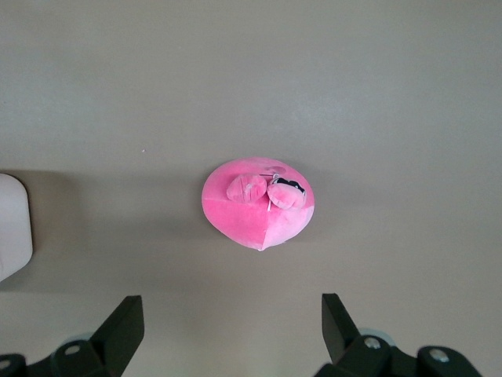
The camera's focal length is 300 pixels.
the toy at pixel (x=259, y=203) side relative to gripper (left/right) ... right
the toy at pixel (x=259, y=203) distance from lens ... 0.428 m
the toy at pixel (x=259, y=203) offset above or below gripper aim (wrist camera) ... up by 0.010 m
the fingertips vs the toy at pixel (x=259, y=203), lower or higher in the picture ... lower
